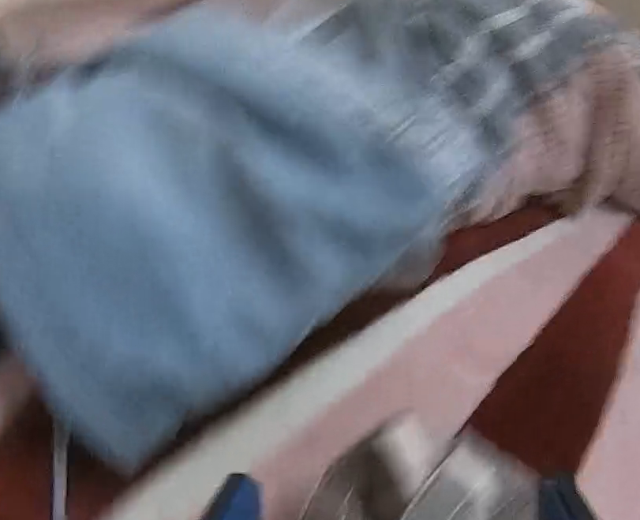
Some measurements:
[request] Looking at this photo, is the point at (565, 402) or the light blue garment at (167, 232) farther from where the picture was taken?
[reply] point at (565, 402)
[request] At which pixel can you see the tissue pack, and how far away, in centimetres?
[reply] tissue pack not found
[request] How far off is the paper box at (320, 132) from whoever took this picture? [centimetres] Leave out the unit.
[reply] not in the image
